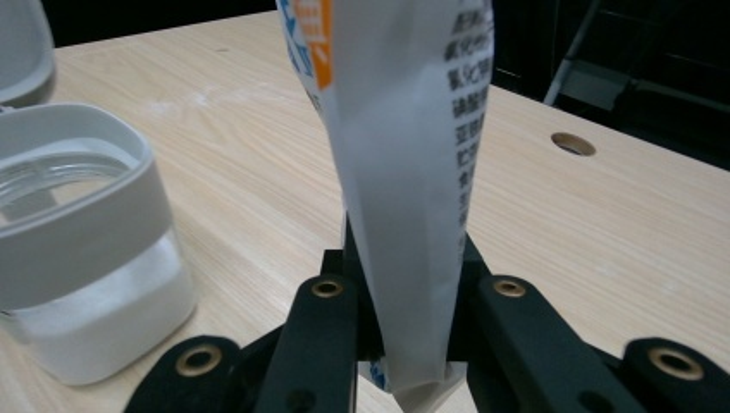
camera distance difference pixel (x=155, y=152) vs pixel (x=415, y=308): 25 centimeters
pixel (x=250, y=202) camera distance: 28 centimeters
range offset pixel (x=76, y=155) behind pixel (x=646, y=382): 12 centimeters
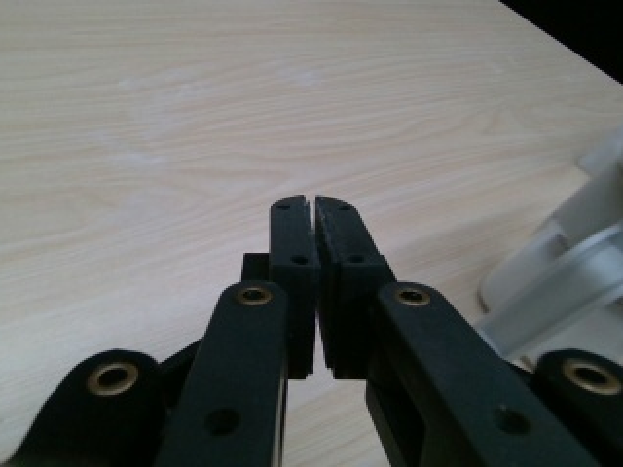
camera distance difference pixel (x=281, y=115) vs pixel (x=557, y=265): 14 centimeters
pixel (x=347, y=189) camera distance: 28 centimeters
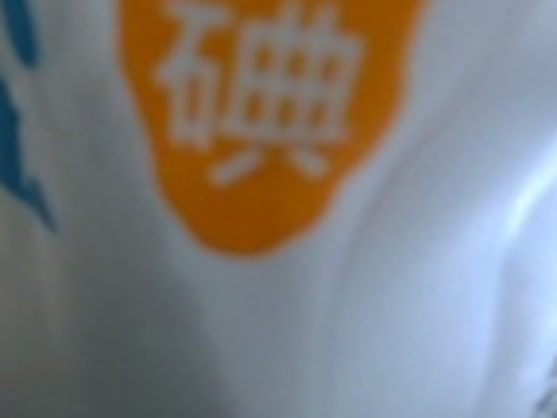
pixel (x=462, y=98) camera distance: 5 centimeters
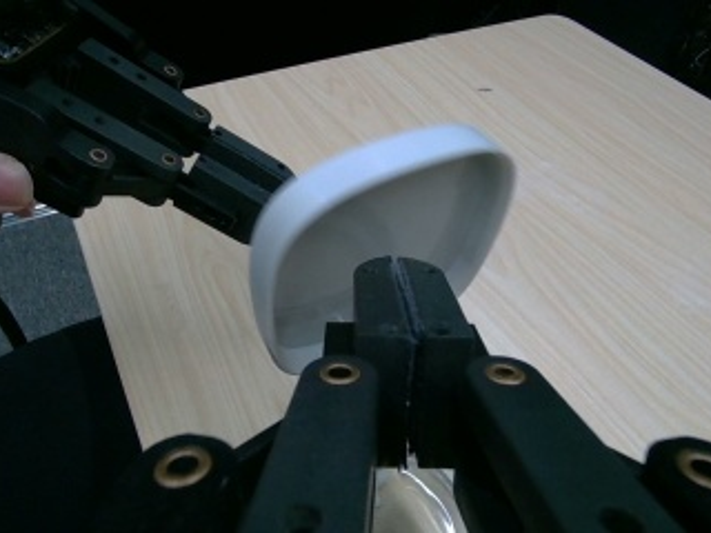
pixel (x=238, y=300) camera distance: 29 centimeters
